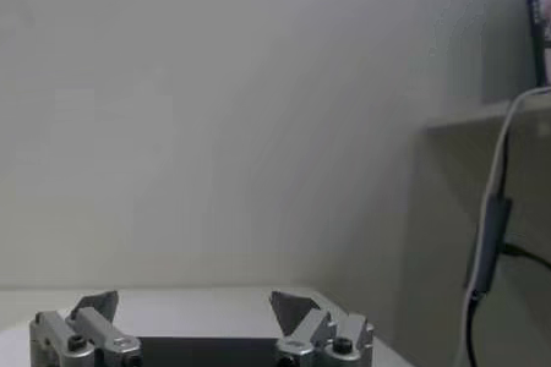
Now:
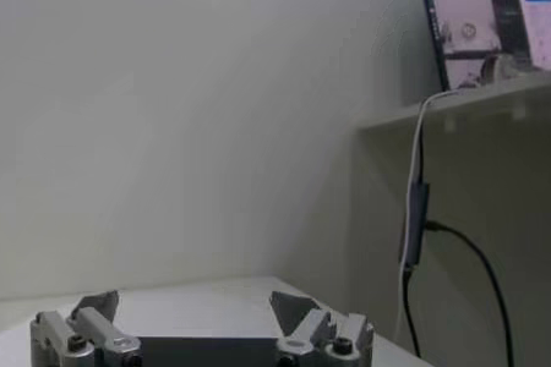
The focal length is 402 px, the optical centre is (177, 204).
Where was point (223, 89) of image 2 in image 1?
[270, 79]
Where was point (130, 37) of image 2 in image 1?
[171, 18]
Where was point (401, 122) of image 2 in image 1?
[482, 123]
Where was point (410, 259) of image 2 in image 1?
[479, 287]
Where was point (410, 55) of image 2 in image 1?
[500, 45]
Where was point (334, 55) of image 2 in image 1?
[404, 43]
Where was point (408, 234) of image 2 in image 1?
[479, 256]
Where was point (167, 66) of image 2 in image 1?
[209, 51]
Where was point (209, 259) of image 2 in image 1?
[243, 265]
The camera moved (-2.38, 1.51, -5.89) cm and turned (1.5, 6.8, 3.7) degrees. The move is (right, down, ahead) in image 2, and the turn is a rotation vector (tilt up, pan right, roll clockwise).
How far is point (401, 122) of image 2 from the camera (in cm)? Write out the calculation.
Match in image 1: (482, 123)
Lens distortion: small
Corrected for the turn = (482, 123) rotated by (-1.5, -6.8, -3.7) degrees = (407, 123)
Disparity in x = 407 − 401 = 6 px, too small to triangulate
Depth by eye ≈ 74.7 cm
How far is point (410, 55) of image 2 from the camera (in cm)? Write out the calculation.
Match in image 1: (500, 45)
Lens distortion: small
Corrected for the turn = (500, 45) rotated by (-1.5, -6.8, -3.7) degrees = (416, 52)
Disparity in x = 416 − 410 = 6 px, too small to triangulate
Depth by eye ≈ 83.3 cm
